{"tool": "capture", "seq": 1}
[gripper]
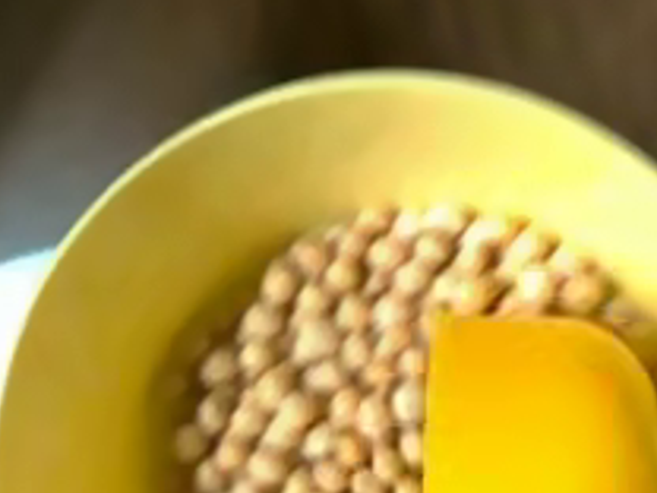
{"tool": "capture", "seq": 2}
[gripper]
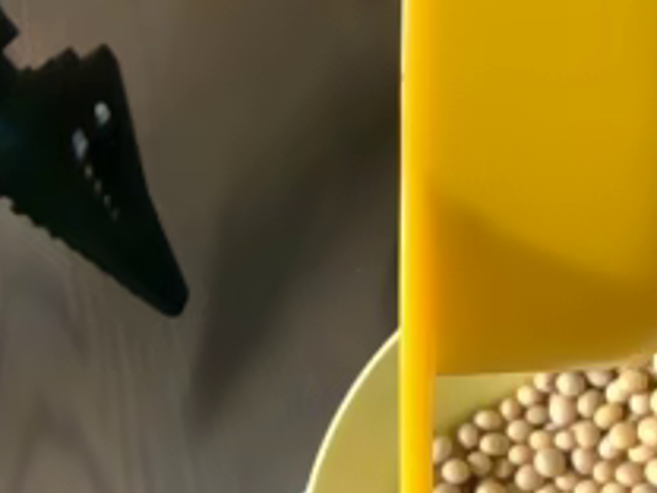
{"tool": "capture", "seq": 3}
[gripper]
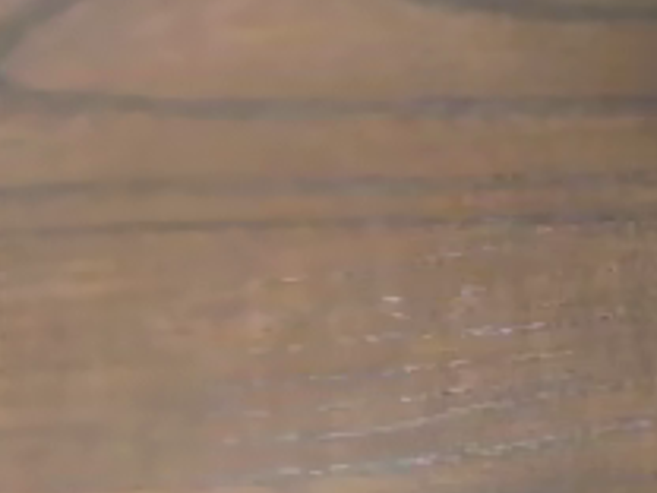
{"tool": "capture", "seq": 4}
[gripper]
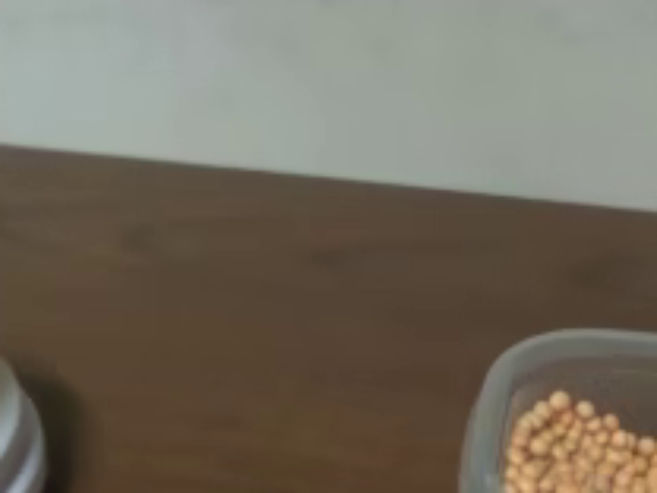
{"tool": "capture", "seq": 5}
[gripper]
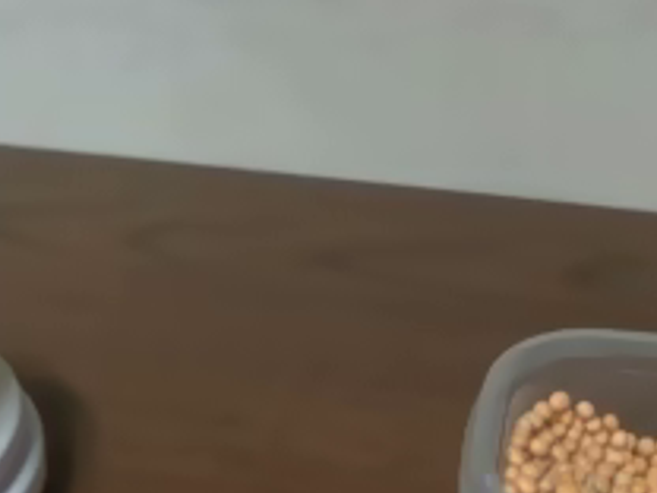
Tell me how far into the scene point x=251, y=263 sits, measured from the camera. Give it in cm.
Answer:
Roughly 54.3 cm.
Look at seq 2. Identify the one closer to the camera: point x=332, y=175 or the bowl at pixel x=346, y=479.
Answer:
The bowl at pixel x=346, y=479 is the nearer one.
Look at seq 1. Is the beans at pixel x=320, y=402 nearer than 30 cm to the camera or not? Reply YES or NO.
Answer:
YES
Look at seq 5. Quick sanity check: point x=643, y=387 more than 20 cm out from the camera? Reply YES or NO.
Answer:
YES
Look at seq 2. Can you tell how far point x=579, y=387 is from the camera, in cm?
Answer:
Point x=579, y=387 sits about 23.5 cm away.
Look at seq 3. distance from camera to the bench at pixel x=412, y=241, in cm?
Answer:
The depth is 25.7 cm.
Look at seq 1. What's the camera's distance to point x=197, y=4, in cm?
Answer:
Point x=197, y=4 sits about 25.1 cm away.
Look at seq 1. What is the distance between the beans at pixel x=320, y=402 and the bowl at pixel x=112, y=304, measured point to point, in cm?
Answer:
Close to 4.0 cm.
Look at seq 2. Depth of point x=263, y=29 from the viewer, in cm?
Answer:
I'd estimate 46.2 cm.
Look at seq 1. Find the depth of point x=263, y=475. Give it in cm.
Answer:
18.1 cm or so.
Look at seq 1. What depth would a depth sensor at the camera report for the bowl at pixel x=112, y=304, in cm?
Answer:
Approximately 17.3 cm.
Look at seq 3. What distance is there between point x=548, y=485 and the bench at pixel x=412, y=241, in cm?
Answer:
Approximately 6.8 cm.
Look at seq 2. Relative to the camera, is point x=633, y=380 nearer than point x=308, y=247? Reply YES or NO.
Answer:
YES
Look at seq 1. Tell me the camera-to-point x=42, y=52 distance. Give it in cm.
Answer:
25.6 cm from the camera.
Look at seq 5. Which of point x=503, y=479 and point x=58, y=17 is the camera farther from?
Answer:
Point x=58, y=17 is the more distant one.
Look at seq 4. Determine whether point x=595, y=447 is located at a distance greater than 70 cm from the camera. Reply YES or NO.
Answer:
NO
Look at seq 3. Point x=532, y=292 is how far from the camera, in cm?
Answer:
It's roughly 24.5 cm from the lens.
